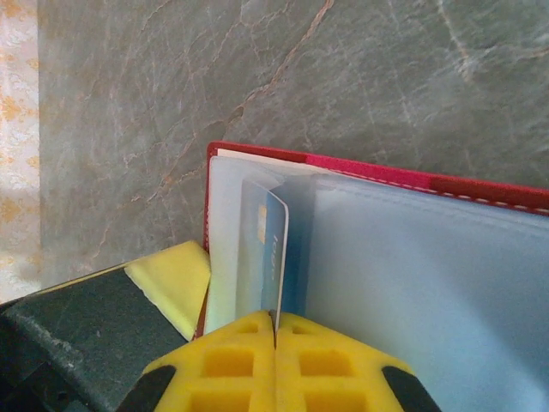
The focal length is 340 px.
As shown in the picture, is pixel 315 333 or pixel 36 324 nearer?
pixel 315 333

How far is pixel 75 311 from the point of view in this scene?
0.10 m

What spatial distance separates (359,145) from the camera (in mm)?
100

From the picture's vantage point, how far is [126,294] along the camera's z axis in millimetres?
114

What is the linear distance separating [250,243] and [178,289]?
3.2cm

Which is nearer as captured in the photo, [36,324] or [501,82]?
[501,82]

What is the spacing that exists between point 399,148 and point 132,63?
0.19m

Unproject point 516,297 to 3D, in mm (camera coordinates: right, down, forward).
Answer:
(49, 19, 68)

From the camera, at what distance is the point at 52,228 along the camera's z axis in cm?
37.2

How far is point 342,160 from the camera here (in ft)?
0.33

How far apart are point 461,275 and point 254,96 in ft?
0.32

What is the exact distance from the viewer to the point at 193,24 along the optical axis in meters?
0.16

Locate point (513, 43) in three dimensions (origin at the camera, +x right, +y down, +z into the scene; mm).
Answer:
(52, -35, 73)

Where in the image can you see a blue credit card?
[268,249]

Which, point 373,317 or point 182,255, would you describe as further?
point 182,255

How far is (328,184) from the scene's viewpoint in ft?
0.32

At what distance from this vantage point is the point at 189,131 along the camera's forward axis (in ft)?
0.55

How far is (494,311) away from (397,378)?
2.8cm
